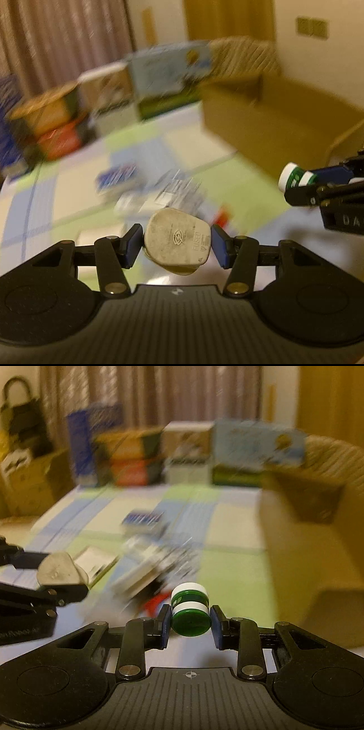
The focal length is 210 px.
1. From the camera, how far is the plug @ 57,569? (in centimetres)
I'd estimate 16.5 cm.
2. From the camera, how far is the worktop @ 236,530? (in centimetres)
I'd estimate 42.6 cm.
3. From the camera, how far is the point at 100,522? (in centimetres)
I'd estimate 47.3 cm.
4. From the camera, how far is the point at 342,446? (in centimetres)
I'd estimate 50.6 cm.
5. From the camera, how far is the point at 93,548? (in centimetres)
I'd estimate 40.0 cm.
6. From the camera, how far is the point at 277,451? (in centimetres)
I'd estimate 49.9 cm.
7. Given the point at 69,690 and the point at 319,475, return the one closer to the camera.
The point at 69,690 is nearer the lens.
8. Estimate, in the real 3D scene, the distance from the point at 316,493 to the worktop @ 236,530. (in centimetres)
My estimate is 20.9 cm.
